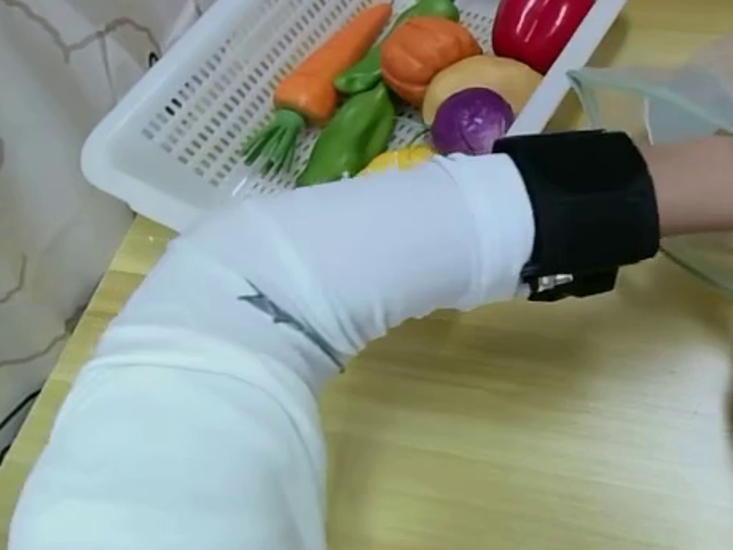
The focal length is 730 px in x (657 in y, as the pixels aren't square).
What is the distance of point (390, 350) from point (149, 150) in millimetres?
222

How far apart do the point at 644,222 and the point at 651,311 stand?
200 millimetres

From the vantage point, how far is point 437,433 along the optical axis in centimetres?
46.9

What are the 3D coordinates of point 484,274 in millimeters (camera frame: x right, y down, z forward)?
(43, 0, 272)

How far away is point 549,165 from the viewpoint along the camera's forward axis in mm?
270

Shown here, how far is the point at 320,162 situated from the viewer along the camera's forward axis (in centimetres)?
53.3

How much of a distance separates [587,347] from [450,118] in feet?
0.602

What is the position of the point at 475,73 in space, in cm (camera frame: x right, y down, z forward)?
(7.3, -15.4, 49.1)

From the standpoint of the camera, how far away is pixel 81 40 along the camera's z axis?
21.45 inches

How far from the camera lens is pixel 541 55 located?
1.613 feet

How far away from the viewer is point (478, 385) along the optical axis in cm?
47.3

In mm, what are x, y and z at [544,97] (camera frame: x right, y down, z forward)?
(105, -118, 422)

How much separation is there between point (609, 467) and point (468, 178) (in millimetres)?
257

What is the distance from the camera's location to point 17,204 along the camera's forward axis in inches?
20.85

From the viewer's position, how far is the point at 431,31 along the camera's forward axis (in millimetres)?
505

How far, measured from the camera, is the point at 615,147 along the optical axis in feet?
0.913
